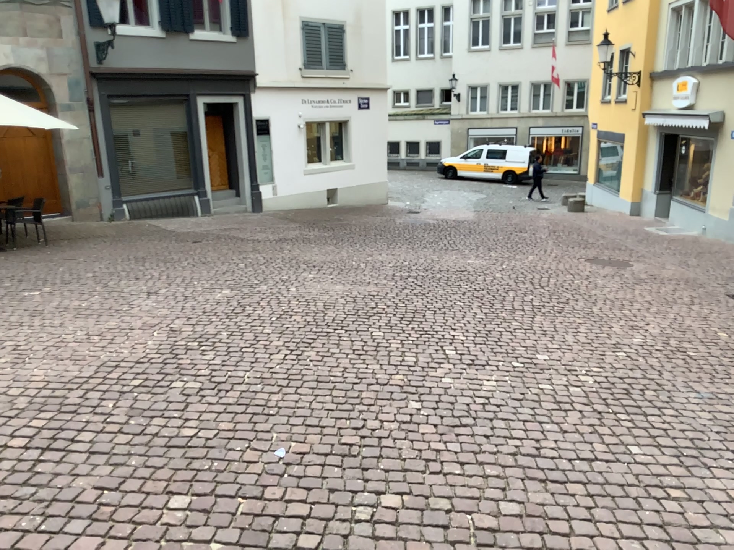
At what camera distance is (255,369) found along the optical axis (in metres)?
4.38

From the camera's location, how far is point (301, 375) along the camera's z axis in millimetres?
4289

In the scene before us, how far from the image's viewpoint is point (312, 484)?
285 centimetres

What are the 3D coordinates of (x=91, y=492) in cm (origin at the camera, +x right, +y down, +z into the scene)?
(-119, 96, 269)

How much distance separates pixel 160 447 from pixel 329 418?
965mm

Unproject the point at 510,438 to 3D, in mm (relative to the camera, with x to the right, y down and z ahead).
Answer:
(849, 926, 3441)

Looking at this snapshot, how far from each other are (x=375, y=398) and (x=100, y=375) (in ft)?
6.15

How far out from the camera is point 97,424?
337 cm

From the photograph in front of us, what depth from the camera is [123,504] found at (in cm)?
261

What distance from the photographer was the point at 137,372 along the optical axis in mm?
4195

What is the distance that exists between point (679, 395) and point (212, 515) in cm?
338

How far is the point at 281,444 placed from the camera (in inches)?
127

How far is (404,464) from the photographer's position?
121 inches

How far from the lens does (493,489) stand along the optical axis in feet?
9.45

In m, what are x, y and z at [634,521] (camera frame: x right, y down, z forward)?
(1.20, 1.08, 2.66)

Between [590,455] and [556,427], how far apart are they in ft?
1.22
